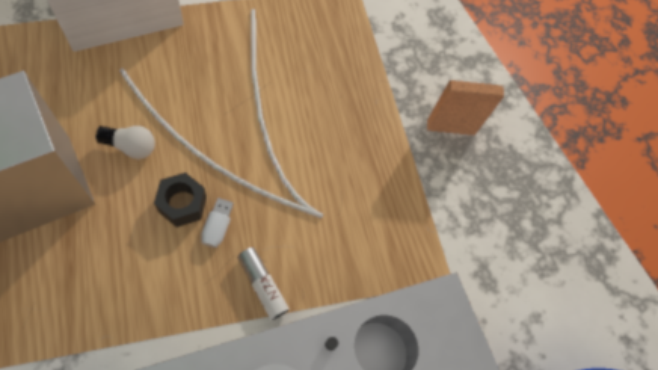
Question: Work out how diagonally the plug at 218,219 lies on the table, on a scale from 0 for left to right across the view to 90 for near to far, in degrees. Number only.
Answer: 75

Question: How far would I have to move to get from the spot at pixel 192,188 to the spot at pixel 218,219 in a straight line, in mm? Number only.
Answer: 29

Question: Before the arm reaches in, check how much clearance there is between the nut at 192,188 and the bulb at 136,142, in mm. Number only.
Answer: 26

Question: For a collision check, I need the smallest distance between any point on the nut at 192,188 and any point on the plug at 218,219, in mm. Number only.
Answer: 5

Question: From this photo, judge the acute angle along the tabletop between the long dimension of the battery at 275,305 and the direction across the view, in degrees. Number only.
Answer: 59

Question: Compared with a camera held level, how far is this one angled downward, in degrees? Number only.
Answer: 63

